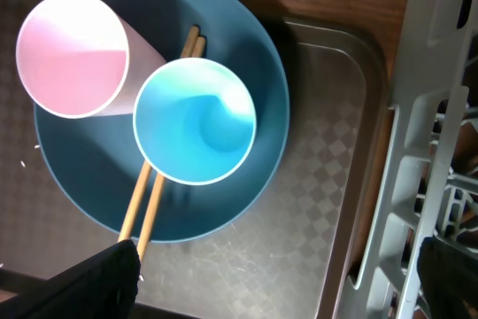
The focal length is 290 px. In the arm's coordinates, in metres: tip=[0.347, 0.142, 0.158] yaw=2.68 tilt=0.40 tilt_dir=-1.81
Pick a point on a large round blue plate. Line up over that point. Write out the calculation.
Large round blue plate: pixel (90, 151)
Where the gripper would land: (289, 189)
Offset right in the image ≈ -0.177 m
Offset up in the image ≈ 0.033 m
Image right, in the arm's axes = (cos(yaw), sin(yaw)) = (cos(2.68), sin(2.68)) = (-0.895, 0.445)
Image up, in the arm's axes = (-sin(yaw), cos(yaw)) = (-0.445, -0.895)
Move = offset right * image right + offset up * image up = -0.177 * (-0.895, 0.445) + 0.033 * (-0.445, -0.895) = (0.144, -0.108) m
New position = tip + move = (0.347, 0.142) + (0.144, -0.108) = (0.491, 0.034) m
Distance to move = sqrt(0.144^2 + (-0.108)^2) = 0.180 m
Already lined up (within 0.02 m)? 0.180 >= 0.02, so no
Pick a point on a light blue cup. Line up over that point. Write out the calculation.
Light blue cup: pixel (195, 116)
Where the gripper would land: (289, 189)
Offset right in the image ≈ -0.081 m
Offset up in the image ≈ 0.064 m
Image right, in the arm's axes = (cos(yaw), sin(yaw)) = (cos(2.68), sin(2.68)) = (-0.895, 0.445)
Image up, in the arm's axes = (-sin(yaw), cos(yaw)) = (-0.445, -0.895)
Move = offset right * image right + offset up * image up = -0.081 * (-0.895, 0.445) + 0.064 * (-0.445, -0.895) = (0.044, -0.093) m
New position = tip + move = (0.347, 0.142) + (0.044, -0.093) = (0.391, 0.049) m
Distance to move = sqrt(0.044^2 + (-0.093)^2) = 0.103 m
Already lined up (within 0.02 m)? 0.103 >= 0.02, so no
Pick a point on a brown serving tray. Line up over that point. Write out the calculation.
Brown serving tray: pixel (263, 269)
Where the gripper would land: (289, 189)
Offset right in the image ≈ -0.023 m
Offset up in the image ≈ -0.076 m
Image right, in the arm's axes = (cos(yaw), sin(yaw)) = (cos(2.68), sin(2.68)) = (-0.895, 0.445)
Image up, in the arm's axes = (-sin(yaw), cos(yaw)) = (-0.445, -0.895)
Move = offset right * image right + offset up * image up = -0.023 * (-0.895, 0.445) + (-0.076) * (-0.445, -0.895) = (0.054, 0.058) m
New position = tip + move = (0.347, 0.142) + (0.054, 0.058) = (0.401, 0.200) m
Distance to move = sqrt(0.054^2 + 0.058^2) = 0.079 m
Already lined up (within 0.02 m)? 0.079 >= 0.02, so no
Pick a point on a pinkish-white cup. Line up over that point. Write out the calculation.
Pinkish-white cup: pixel (88, 61)
Where the gripper would land: (289, 189)
Offset right in the image ≈ -0.157 m
Offset up in the image ≈ 0.104 m
Image right, in the arm's axes = (cos(yaw), sin(yaw)) = (cos(2.68), sin(2.68)) = (-0.895, 0.445)
Image up, in the arm's axes = (-sin(yaw), cos(yaw)) = (-0.445, -0.895)
Move = offset right * image right + offset up * image up = -0.157 * (-0.895, 0.445) + 0.104 * (-0.445, -0.895) = (0.094, -0.163) m
New position = tip + move = (0.347, 0.142) + (0.094, -0.163) = (0.441, -0.021) m
Distance to move = sqrt(0.094^2 + (-0.163)^2) = 0.188 m
Already lined up (within 0.02 m)? 0.188 >= 0.02, so no
